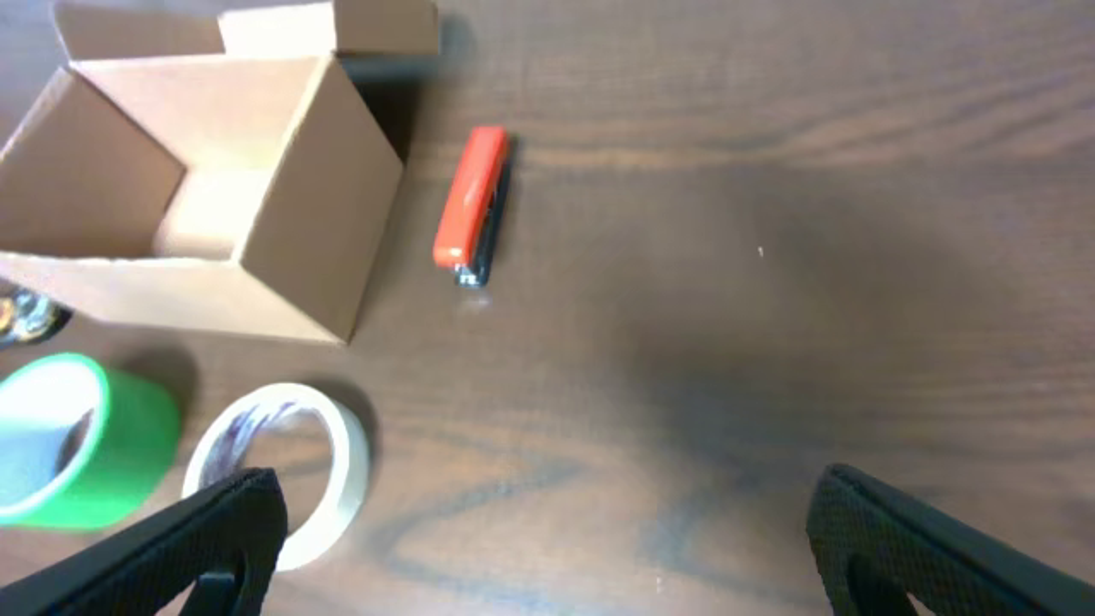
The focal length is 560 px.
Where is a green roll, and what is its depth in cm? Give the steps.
Pixel: (62, 433)
Opposite edges: (89, 358), (89, 529)
Size in the image = 529 - 358 = 171 px
Real size ≈ 9.3 cm
Distance = focal length × real size / size in the image = 560 × 9.3 / 171 = 30.5 cm
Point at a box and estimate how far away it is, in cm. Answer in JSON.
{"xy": [202, 168], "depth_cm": 42.2}
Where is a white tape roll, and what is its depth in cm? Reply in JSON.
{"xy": [279, 401], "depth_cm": 30.7}
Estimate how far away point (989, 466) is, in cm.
24.0
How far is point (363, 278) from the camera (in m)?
0.34
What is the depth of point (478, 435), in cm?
29.2
